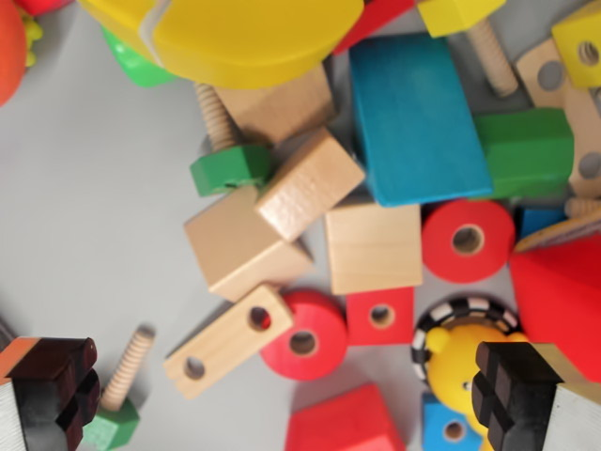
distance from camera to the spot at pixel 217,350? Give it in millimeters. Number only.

250

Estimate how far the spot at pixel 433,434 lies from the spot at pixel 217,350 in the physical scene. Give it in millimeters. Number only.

132

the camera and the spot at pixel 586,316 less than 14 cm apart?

No

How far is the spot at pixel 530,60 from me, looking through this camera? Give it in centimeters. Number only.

22.0

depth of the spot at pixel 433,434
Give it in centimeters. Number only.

27.2

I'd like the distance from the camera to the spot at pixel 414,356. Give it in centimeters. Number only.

26.1

